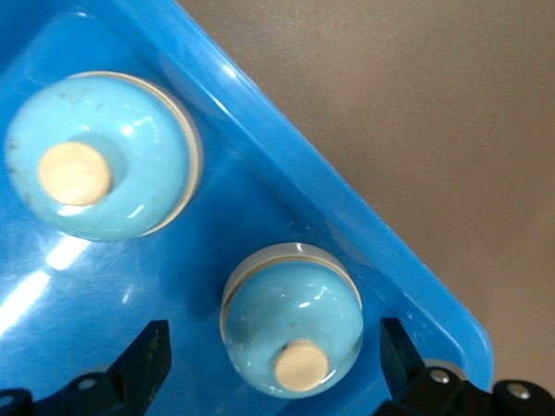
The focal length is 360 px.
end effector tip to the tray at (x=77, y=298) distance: 3.5 inches.
